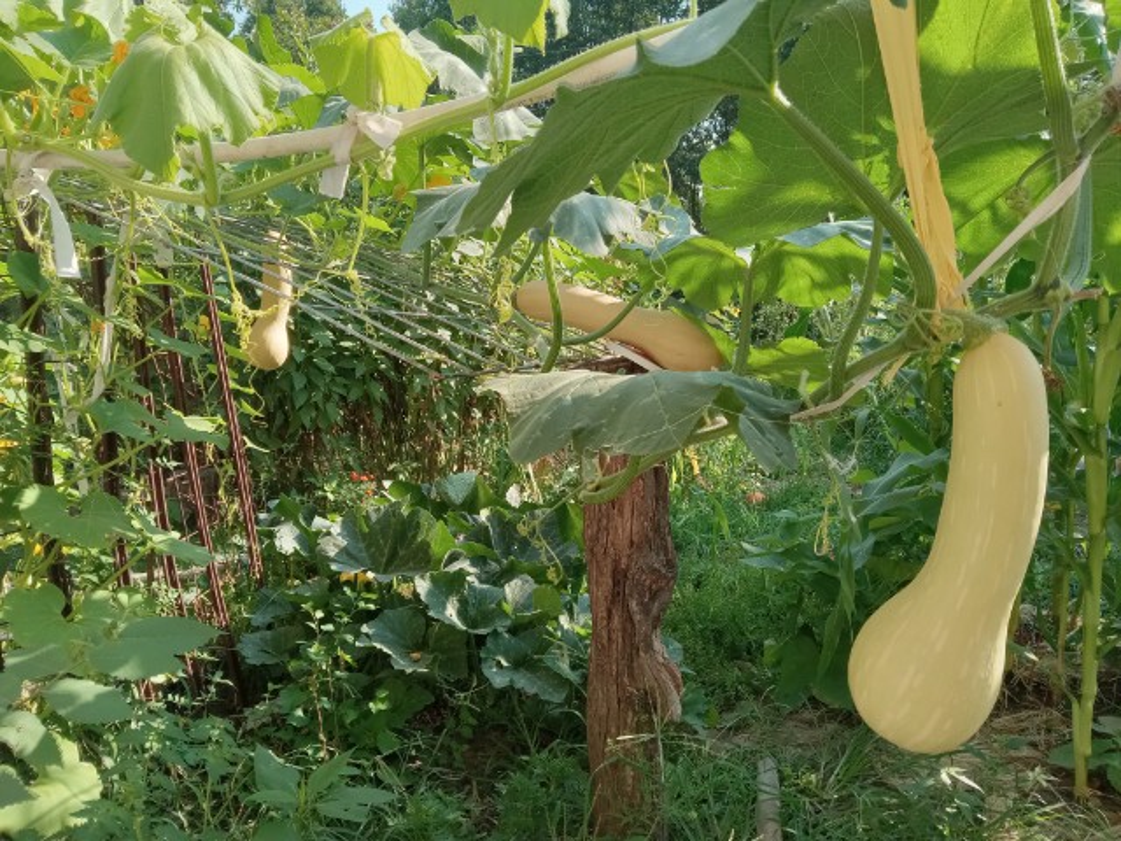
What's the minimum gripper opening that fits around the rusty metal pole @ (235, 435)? about 0.02 m
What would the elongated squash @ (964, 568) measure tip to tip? about 0.31 m
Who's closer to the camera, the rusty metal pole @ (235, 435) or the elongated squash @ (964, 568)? the elongated squash
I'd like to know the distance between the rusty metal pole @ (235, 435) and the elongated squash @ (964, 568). about 2.85 m
